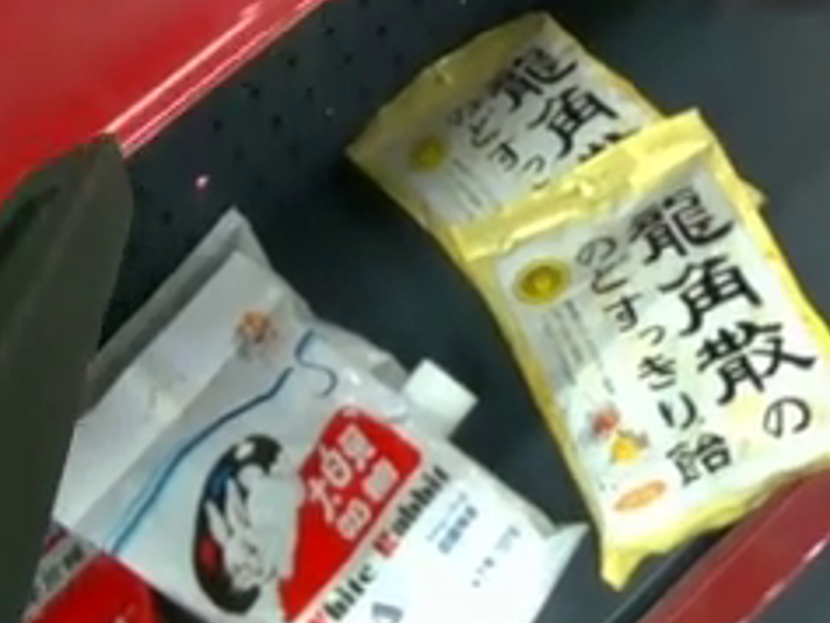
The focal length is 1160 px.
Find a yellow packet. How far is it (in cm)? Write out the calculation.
Position in the image: (698, 393)
Endpoints: (540, 402), (791, 277)
Span in pixels = √((791 − 540)² + (402 − 277)²) = 280 px
True span ≈ 12.3 cm
Depth = focal length × true span ÷ span in pixels = 1160 × 12.3 ÷ 280 = 51.0 cm
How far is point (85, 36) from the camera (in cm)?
14.0
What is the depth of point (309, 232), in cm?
61.9
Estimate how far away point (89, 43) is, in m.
0.140
